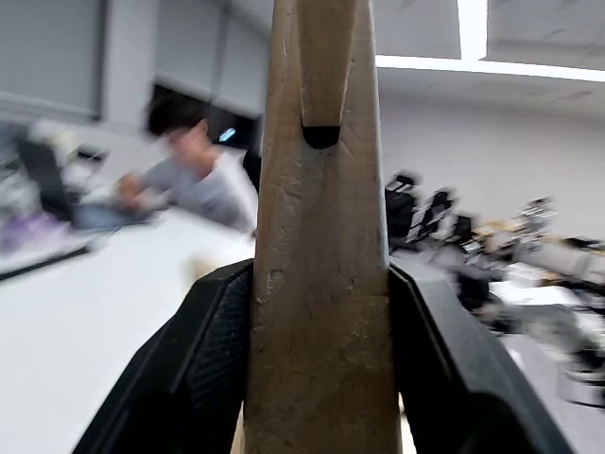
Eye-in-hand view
depth at pixel column 334, row 427 - 2.9 inches
depth reading for pixel column 548, row 315 - 13.6 inches
farther from camera (pixel column 276, row 24 vs pixel column 295, row 344) - pixel column 276, row 24
